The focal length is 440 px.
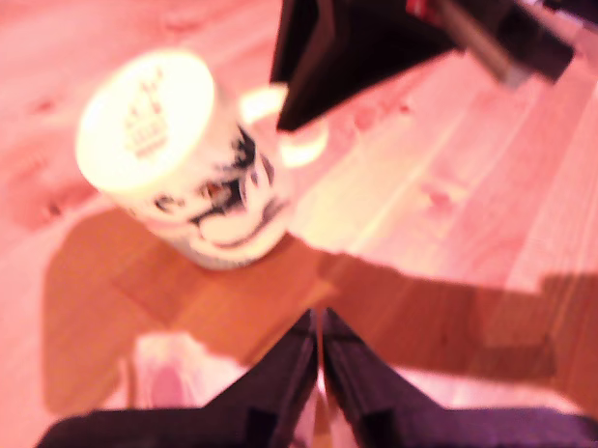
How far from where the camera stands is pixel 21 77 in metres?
0.327

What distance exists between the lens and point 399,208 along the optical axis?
30.9 centimetres

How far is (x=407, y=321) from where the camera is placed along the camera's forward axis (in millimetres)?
254

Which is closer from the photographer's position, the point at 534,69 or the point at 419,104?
the point at 534,69

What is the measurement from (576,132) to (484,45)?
348mm

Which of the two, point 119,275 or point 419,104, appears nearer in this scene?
point 119,275

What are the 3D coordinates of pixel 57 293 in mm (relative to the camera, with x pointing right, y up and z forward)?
(-125, -36, 230)

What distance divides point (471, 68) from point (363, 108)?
0.499 feet

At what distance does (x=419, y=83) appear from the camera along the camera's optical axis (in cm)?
41.1

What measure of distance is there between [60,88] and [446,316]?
1.026 ft

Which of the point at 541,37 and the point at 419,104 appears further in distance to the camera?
the point at 419,104

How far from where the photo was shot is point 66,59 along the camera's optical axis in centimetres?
34.9

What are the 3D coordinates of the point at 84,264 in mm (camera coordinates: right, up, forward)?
(-117, -22, 243)

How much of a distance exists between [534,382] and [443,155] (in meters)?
0.182

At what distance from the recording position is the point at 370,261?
10.87 inches

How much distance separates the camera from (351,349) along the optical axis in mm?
102

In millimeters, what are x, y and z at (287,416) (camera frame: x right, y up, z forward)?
(-2, -36, 80)

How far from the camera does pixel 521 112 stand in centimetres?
40.9

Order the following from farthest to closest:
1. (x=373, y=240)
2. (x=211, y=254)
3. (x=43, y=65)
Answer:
(x=43, y=65), (x=373, y=240), (x=211, y=254)

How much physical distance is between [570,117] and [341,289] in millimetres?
317

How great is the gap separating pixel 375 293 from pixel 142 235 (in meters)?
0.143

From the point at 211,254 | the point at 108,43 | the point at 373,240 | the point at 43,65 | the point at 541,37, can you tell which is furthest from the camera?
the point at 108,43

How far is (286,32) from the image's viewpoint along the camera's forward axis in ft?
0.636
